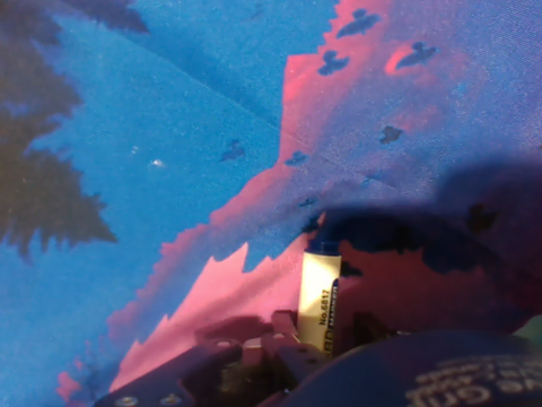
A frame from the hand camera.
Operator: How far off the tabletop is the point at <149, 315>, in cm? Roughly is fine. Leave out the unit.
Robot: 0
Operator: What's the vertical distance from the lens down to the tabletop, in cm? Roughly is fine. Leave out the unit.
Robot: 22
